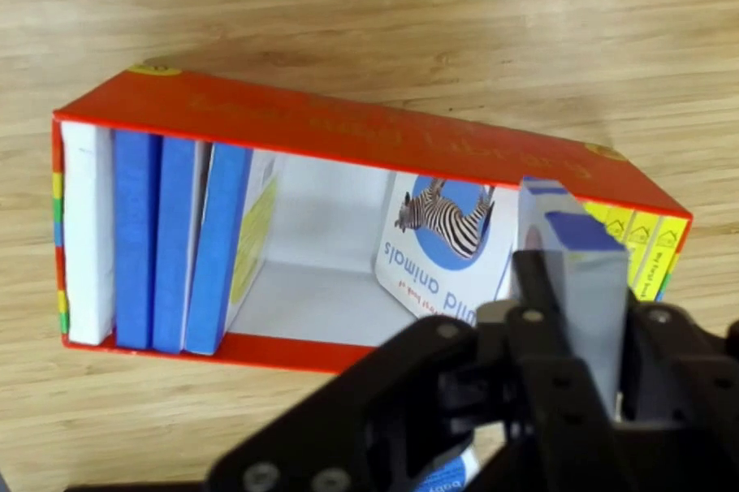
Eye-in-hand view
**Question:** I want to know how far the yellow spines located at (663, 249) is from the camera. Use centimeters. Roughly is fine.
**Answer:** Approx. 27 cm.

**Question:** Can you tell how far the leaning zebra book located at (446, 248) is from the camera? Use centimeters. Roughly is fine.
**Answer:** Approx. 31 cm.

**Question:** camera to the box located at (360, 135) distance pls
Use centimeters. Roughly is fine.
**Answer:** Approx. 26 cm.

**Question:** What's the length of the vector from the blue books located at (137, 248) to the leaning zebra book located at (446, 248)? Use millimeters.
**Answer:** Approx. 142 mm.

